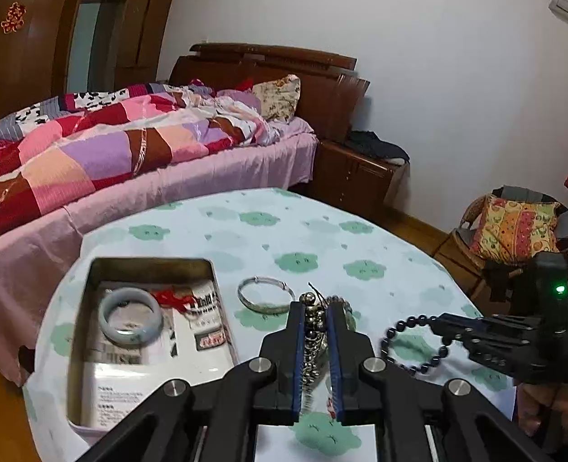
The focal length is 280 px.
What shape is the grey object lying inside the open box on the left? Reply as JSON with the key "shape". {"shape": "ring"}
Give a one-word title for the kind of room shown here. Bedroom
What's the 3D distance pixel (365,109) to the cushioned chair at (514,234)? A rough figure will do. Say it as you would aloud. one hundred thirty-six centimetres
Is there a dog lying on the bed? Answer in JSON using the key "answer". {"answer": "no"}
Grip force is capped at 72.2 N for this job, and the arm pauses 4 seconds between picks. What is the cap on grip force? 72.2 N
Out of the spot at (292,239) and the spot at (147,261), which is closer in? the spot at (147,261)
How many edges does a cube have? 12 edges
